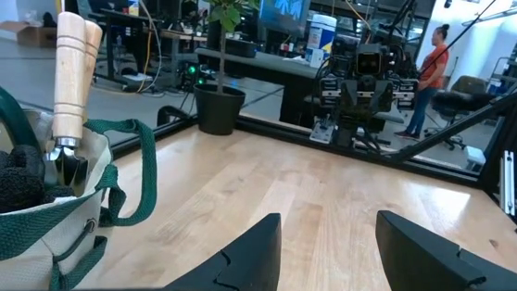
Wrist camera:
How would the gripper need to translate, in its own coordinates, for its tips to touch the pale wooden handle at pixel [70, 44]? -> Roughly 0.175 meters to the left, 0.067 meters up and 0.134 meters forward.
